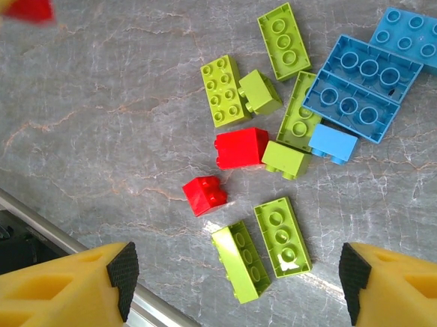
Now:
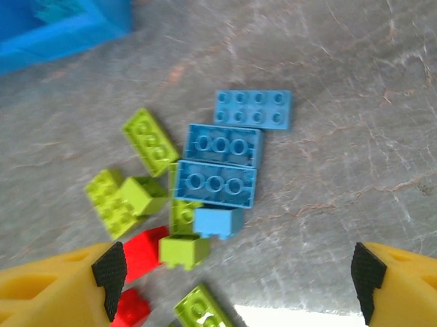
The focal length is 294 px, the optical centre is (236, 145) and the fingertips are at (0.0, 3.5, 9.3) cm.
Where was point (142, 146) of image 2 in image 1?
[273, 44]
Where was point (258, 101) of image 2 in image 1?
out of view
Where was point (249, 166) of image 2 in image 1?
[395, 100]
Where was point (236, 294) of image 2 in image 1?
[318, 219]
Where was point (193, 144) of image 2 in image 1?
[334, 58]
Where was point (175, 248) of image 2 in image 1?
[281, 154]
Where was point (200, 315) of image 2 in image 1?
[277, 223]
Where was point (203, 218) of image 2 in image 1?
[324, 136]
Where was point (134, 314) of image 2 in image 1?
[216, 199]
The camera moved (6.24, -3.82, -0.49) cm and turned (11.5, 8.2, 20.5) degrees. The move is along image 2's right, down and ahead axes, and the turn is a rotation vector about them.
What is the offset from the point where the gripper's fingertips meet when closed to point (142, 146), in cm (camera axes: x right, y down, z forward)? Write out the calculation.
Match in image 1: (273, 44)
Lens distortion: small
Corrected for the turn = (273, 44) rotated by (-11.5, -8.2, -20.5) degrees = (205, 107)
Parallax in x = 205 - 142 = 63 px
Pixels from centre = 205 - 236 = -31 px
Depth = (focal length * move right - pixels from centre * move ahead) / parallax = (294 * 6.24 - (-31) * (-0.49)) / 63 = (1834.56 - 15.19) / 63 = 1819.37 / 63 = 28.9 cm
Right of the camera = (x - centre x) * depth / focal length = (142 - 236) * 28.9 / 294 = -9.2 cm
Down from the camera = (y - centre y) * depth / focal length = (146 - 145) * 28.9 / 294 = 0.1 cm
Offset = (right, down, depth) - fingertips = (-9.2, 0.1, 28.9) - (0.0, 3.5, 9.3) = (-9.2, -3.4, 19.6) cm
If I closed now, would that point be between the fingertips? no
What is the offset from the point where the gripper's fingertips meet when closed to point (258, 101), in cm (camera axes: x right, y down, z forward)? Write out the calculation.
Match in image 1: out of view, so can't triangulate
Depth by eye: about 24.1 cm
Right of the camera = (x - centre x) * depth / focal length = (258 - 236) * 24.1 / 294 = 1.8 cm
Down from the camera = (y - centre y) * depth / focal length = (101 - 145) * 24.1 / 294 = -3.6 cm
Offset = (right, down, depth) - fingertips = (1.8, -3.6, 24.1) - (0.0, 3.5, 9.3) = (1.8, -7.1, 14.8) cm
If I closed now, would that point be between the fingertips? no
